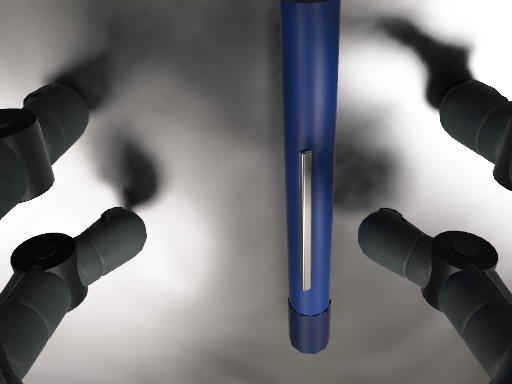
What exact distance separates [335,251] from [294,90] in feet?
0.220

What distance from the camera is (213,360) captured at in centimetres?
19.5

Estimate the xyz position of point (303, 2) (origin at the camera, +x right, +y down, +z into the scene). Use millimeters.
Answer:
(10, -41, 103)

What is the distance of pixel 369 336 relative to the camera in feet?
0.612

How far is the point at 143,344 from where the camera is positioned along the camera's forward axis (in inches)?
7.45

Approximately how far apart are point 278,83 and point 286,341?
0.356 ft

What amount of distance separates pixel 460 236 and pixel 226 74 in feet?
0.248

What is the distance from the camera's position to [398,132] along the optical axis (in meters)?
0.135

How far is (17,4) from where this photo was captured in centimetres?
11.5

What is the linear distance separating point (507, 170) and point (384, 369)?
0.406 feet

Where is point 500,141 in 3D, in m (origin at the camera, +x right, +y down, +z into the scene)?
(0.055, -0.011, 0.106)

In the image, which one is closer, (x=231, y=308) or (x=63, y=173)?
(x=63, y=173)

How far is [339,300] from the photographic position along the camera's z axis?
0.175 m

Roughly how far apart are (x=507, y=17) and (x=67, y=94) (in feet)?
0.366

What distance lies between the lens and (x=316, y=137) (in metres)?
0.120

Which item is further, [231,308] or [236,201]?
[231,308]

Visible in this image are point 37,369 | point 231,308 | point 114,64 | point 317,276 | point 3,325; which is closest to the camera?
point 3,325

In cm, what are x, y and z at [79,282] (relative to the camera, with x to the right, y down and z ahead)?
(-4.7, 2.4, 12.6)

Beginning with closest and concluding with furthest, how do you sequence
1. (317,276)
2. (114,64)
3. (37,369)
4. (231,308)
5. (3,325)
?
(3,325) < (114,64) < (317,276) < (231,308) < (37,369)

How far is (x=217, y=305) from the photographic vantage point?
0.176 metres

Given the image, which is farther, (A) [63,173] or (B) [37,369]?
(B) [37,369]

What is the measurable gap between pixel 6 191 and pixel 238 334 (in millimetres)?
117

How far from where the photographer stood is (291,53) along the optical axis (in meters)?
0.110
